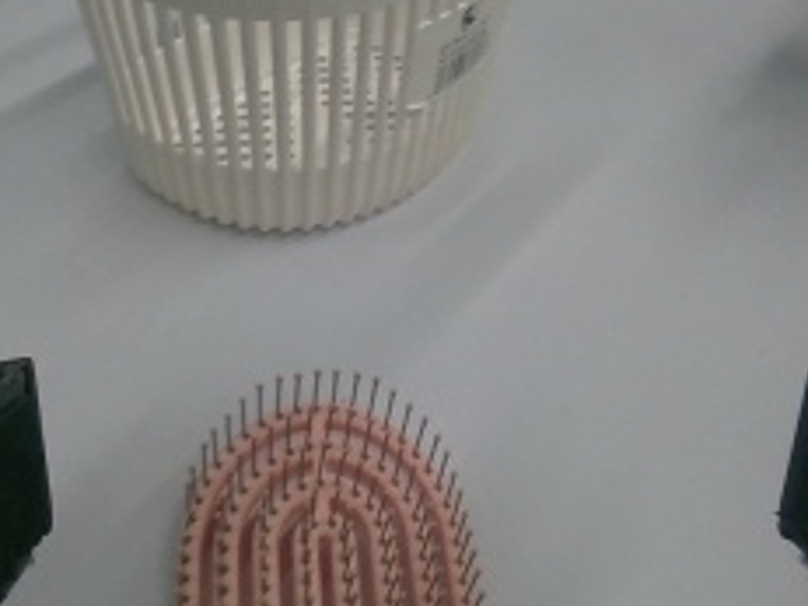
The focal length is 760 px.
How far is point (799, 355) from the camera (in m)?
0.248
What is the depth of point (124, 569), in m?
0.191
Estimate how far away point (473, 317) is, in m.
0.251
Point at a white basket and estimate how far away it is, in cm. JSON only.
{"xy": [292, 29], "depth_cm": 20.7}
